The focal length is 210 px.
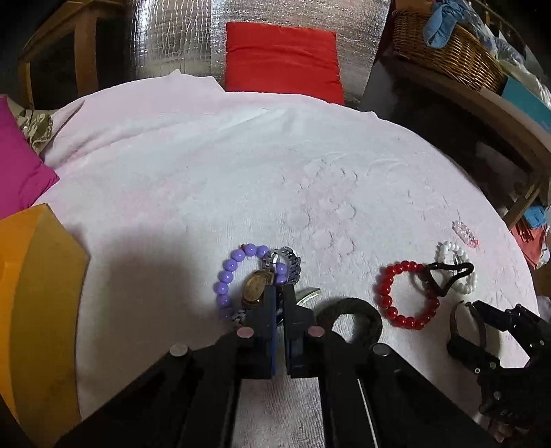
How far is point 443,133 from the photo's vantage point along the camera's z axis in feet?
2.12

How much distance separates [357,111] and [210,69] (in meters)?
0.58

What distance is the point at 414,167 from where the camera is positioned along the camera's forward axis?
303mm

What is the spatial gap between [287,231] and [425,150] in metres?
0.49

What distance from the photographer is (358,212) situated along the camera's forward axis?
19.5cm

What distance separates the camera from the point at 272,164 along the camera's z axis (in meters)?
0.23

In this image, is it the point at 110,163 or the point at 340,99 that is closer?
the point at 110,163

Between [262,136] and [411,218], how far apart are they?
22.5 cm

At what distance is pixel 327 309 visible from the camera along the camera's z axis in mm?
130

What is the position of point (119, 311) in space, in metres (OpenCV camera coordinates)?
(-0.107, 0.051, 0.110)

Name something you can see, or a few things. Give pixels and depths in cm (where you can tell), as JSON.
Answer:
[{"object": "gold-faced wristwatch", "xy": [255, 291], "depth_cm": 13.2}, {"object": "purple bead bracelet", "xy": [229, 272]}]

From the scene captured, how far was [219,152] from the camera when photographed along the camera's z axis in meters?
0.24

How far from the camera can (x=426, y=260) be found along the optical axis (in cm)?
16.7

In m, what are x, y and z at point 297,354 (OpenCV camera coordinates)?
(0.008, 0.042, 0.067)

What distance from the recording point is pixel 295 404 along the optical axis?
0.303 feet

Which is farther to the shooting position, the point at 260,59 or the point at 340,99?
the point at 340,99

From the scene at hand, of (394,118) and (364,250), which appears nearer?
(364,250)

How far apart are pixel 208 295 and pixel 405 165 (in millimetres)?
349
